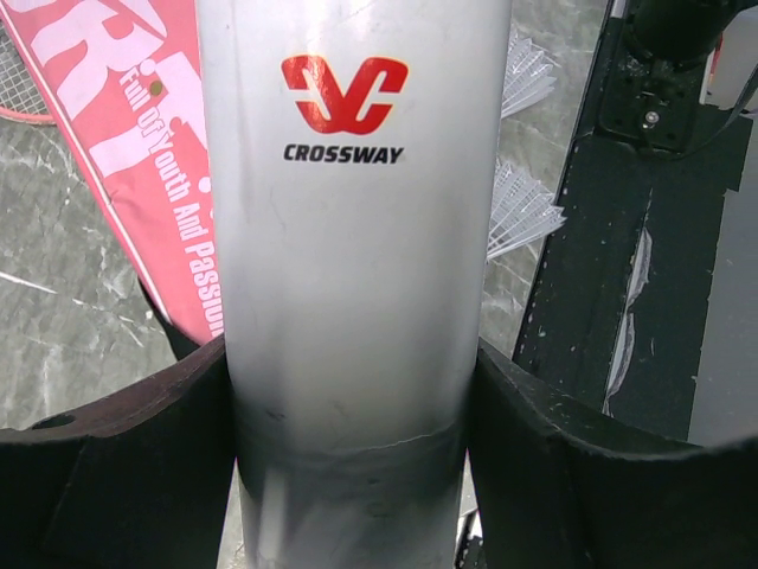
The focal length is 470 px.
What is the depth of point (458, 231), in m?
0.090
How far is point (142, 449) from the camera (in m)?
0.075
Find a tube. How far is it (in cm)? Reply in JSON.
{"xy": [353, 109], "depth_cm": 7.6}
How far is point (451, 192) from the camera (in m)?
0.086
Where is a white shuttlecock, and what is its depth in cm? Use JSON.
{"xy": [525, 213], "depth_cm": 29.7}
